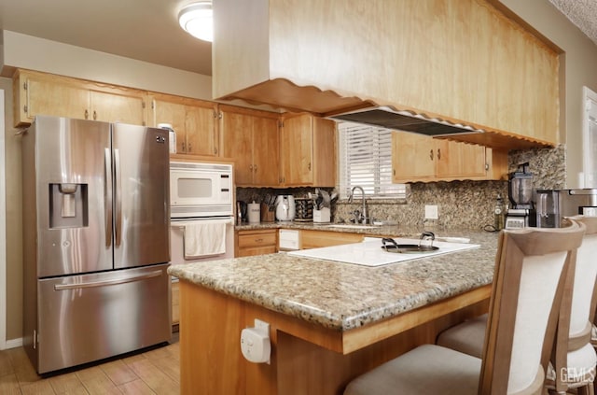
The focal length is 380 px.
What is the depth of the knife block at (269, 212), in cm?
473.4
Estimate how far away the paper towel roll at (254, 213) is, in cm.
450.0
